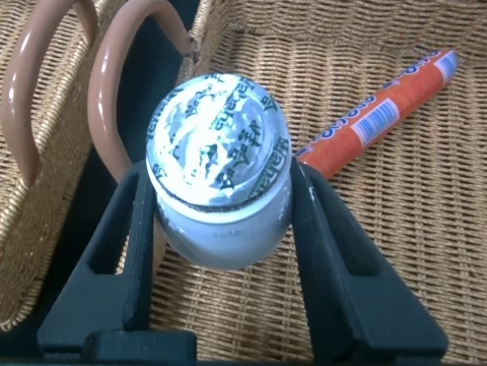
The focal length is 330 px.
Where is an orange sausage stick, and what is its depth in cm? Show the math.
Location: (381, 102)
Edges: (370, 96), (393, 126)
Size in pixels = sqrt((393 - 370)**2 + (126 - 96)**2) = 38 px
True size ~ 2.8 cm
Depth = focal length * true size / size in pixels = 330 * 2.8 / 38 = 24.3 cm
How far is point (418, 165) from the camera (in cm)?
25.5
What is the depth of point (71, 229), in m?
0.251
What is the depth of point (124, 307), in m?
0.070
